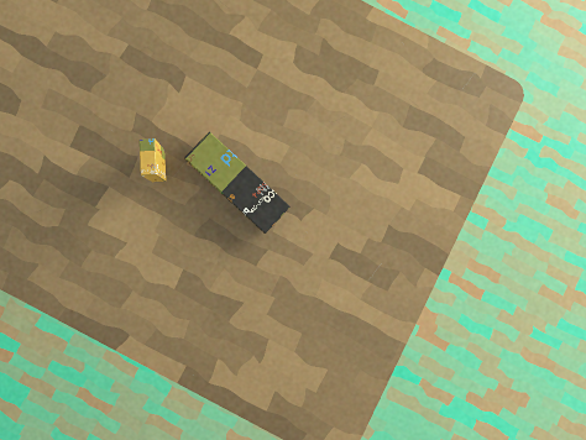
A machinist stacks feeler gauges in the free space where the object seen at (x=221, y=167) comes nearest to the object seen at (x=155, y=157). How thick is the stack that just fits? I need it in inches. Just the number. 0.8
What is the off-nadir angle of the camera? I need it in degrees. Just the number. 7
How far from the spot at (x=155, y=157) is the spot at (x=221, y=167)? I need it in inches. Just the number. 2.8
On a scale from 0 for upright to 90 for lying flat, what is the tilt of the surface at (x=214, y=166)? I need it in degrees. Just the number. 90
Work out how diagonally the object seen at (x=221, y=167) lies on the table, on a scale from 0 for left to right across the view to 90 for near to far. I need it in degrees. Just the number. 43
